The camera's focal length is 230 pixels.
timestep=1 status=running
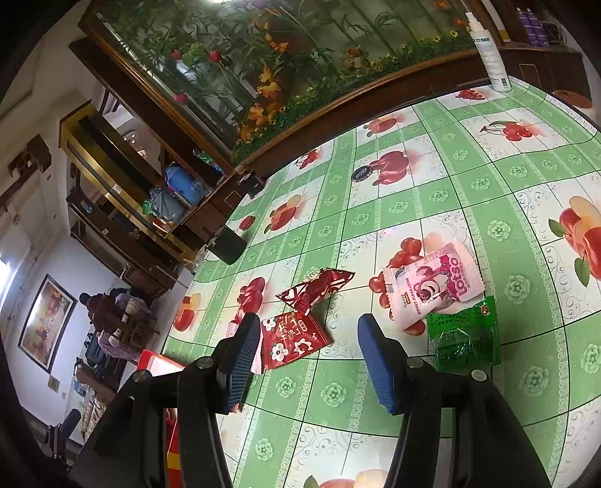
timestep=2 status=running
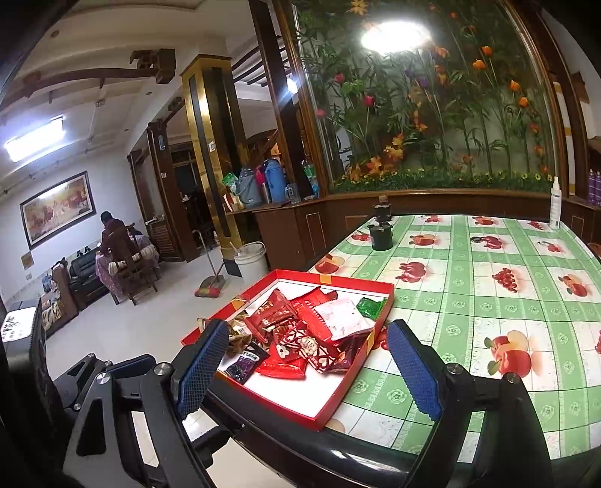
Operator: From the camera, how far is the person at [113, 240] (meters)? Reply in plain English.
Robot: The person at [113, 240] is at a depth of 2.206 metres.
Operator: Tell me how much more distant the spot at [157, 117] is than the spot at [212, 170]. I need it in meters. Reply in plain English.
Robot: From the viewpoint, the spot at [157, 117] is farther than the spot at [212, 170] by approximately 0.480 metres.
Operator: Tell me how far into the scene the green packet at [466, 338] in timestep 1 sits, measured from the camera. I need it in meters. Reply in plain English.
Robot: The green packet at [466, 338] in timestep 1 appears at a camera distance of 0.110 metres.
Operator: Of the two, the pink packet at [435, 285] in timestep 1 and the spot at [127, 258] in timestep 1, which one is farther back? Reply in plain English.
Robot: Comparing how far the pink packet at [435, 285] in timestep 1 and the spot at [127, 258] in timestep 1 are from the camera, the farther is the spot at [127, 258] in timestep 1.
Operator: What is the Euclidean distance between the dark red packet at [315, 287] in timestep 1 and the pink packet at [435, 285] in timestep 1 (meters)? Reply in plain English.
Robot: The 3D distance between the dark red packet at [315, 287] in timestep 1 and the pink packet at [435, 285] in timestep 1 comes to 0.107 metres.
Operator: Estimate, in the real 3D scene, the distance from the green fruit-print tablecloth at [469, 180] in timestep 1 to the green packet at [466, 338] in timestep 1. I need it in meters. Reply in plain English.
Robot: Measured point to point, the green fruit-print tablecloth at [469, 180] in timestep 1 and the green packet at [466, 338] in timestep 1 are 0.178 metres apart.
